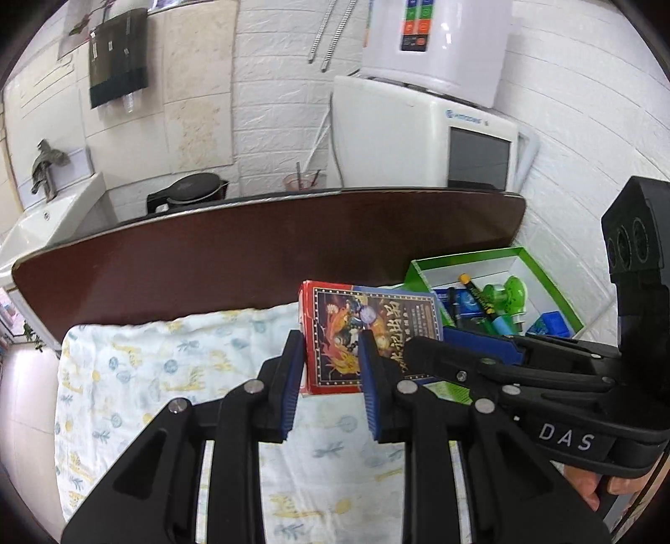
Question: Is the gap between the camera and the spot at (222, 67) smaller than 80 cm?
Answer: yes

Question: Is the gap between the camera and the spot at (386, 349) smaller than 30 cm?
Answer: yes

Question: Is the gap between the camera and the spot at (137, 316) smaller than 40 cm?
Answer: yes

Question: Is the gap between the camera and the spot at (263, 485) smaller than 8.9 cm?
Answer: no

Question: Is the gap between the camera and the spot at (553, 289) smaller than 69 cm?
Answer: yes

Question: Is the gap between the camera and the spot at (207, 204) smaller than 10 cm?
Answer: no

